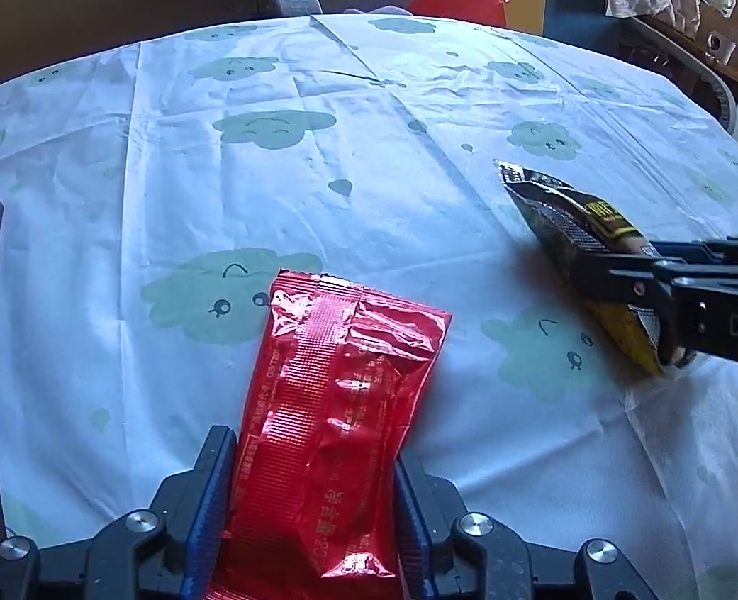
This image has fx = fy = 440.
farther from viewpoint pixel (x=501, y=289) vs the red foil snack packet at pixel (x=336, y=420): pixel (x=501, y=289)
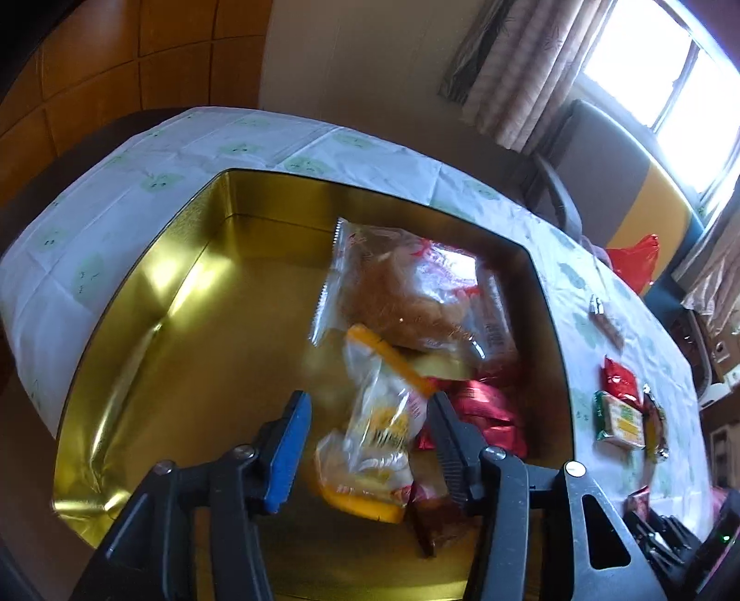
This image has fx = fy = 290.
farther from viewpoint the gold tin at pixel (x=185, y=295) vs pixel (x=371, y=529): the gold tin at pixel (x=185, y=295)
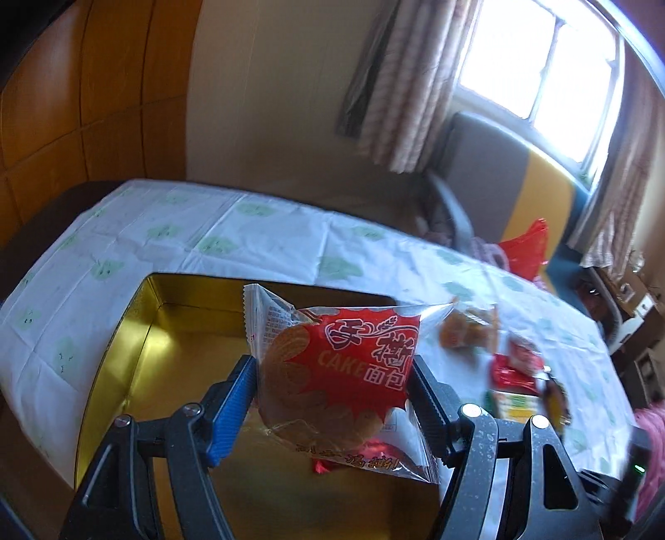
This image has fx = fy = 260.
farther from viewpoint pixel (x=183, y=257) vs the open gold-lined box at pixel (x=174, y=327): pixel (x=183, y=257)
